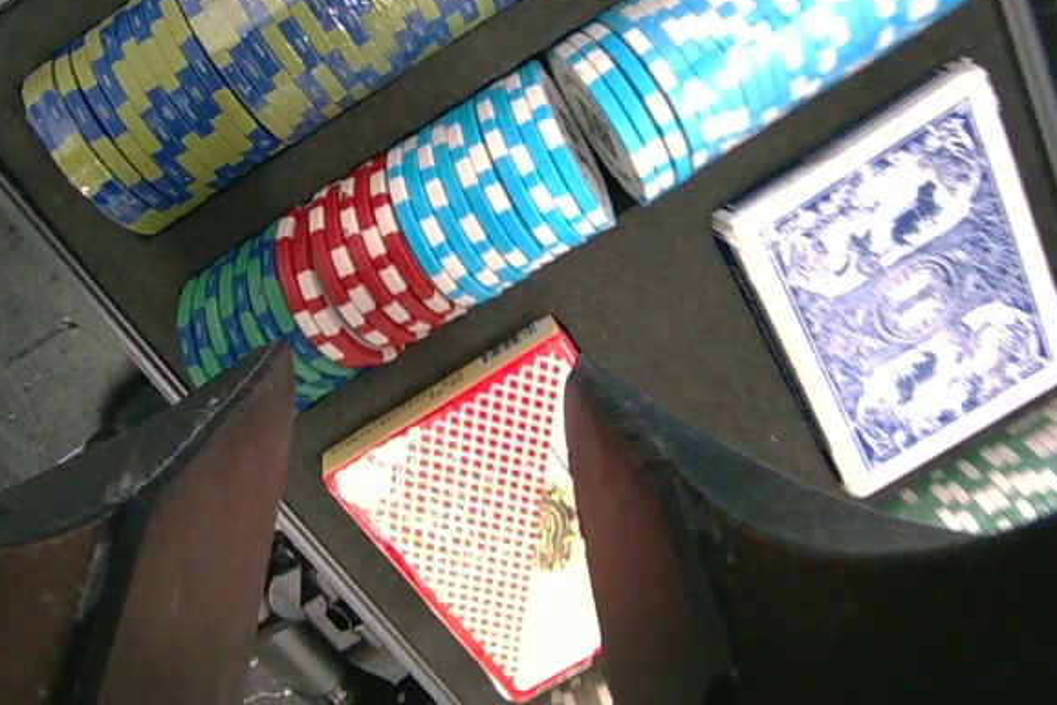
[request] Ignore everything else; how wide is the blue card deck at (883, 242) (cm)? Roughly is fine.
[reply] 7 cm.
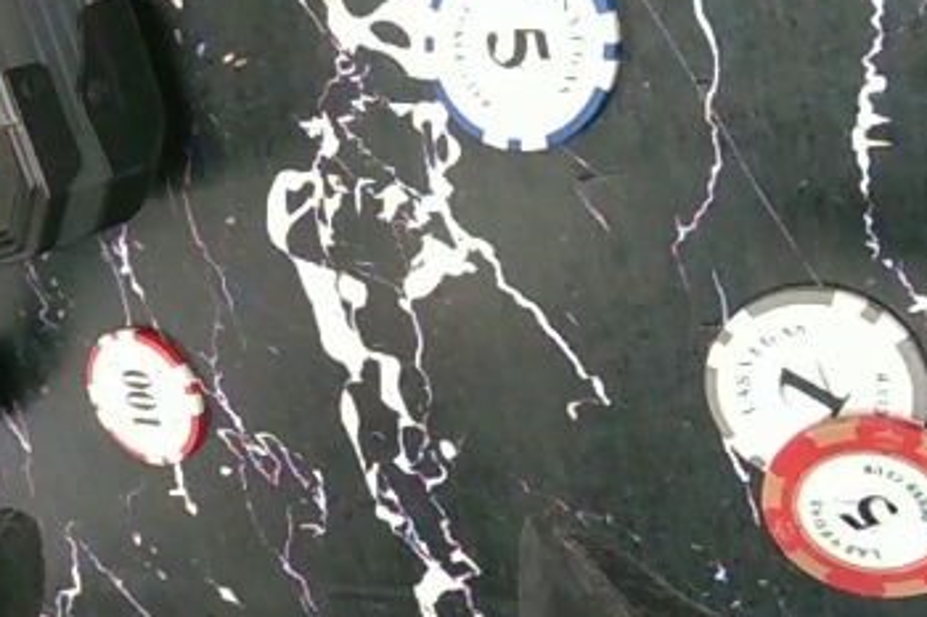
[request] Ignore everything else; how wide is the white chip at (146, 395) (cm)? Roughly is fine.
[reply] 4 cm.
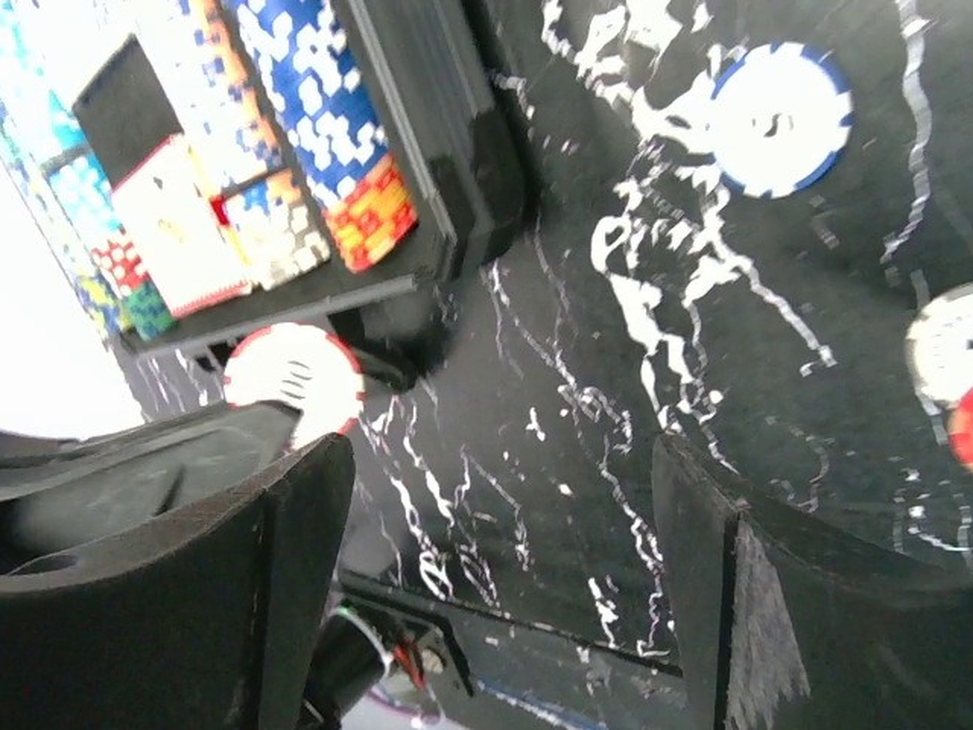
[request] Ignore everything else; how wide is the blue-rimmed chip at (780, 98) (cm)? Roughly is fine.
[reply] 4 cm.
